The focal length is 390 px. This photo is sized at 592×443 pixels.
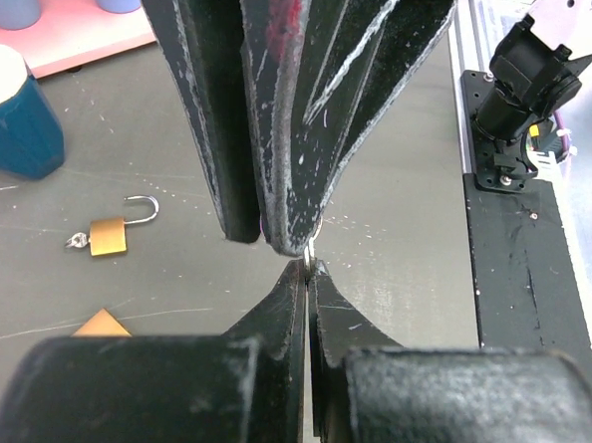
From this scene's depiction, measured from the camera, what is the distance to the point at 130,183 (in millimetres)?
417

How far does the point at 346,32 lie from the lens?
0.269 ft

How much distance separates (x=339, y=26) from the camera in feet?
0.262

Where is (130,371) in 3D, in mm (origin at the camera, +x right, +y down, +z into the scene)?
(-14, 13, 33)

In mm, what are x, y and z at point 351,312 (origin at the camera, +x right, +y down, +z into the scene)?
(13, 22, 94)

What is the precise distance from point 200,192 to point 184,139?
0.074 meters

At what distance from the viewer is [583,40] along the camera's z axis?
0.342m

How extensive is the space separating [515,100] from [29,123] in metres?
0.489

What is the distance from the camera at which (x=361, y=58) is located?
0.305 ft

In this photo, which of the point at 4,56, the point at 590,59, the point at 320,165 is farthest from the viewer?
the point at 590,59

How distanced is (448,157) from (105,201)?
399mm

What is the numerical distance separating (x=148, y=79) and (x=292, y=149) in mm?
473

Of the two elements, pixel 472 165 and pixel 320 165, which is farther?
pixel 472 165

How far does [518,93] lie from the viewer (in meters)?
0.399

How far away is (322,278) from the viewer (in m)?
0.120

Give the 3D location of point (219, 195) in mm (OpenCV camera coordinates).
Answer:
(-19, -6, 97)

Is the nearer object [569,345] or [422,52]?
[422,52]

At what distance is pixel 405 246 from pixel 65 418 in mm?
410

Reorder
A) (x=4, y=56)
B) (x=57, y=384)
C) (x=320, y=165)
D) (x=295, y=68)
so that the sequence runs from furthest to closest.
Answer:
(x=4, y=56), (x=320, y=165), (x=295, y=68), (x=57, y=384)

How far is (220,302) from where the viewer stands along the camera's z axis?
0.371 meters

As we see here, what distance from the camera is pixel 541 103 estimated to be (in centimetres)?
39.3

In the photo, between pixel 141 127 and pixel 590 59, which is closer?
pixel 590 59

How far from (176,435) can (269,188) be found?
62mm
